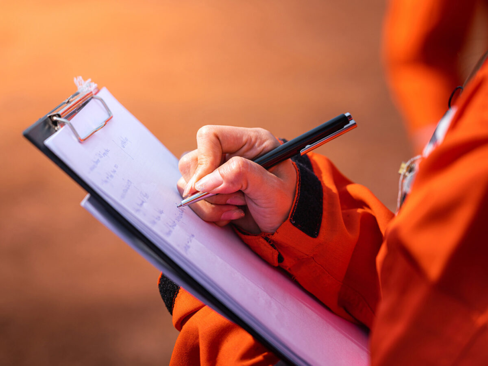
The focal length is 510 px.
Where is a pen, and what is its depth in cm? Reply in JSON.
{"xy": [294, 148], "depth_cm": 34.6}
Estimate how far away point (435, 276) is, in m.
0.23
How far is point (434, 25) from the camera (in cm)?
37.0
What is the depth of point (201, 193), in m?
0.33
